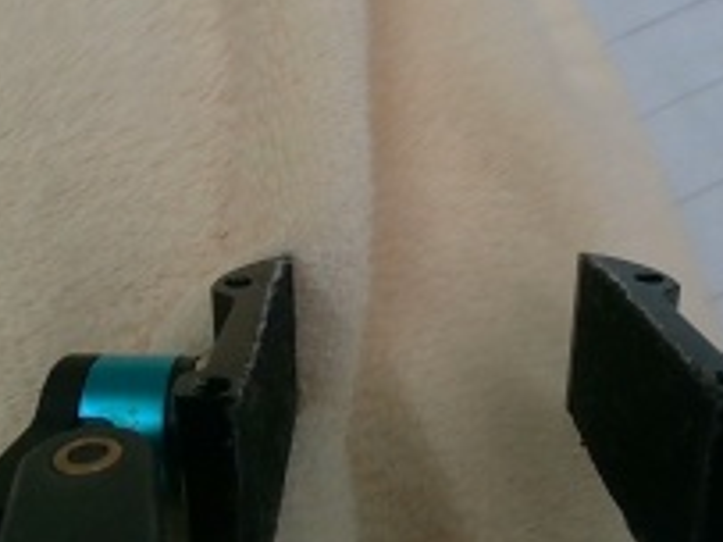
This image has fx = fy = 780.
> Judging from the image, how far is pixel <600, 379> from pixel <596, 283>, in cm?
1.2
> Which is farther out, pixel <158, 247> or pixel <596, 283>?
pixel <158, 247>
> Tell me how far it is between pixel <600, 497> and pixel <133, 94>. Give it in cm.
11.8
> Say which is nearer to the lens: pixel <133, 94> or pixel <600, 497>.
pixel <600, 497>
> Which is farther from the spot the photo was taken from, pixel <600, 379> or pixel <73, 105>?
pixel <73, 105>
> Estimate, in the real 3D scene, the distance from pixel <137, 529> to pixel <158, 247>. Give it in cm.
8.4
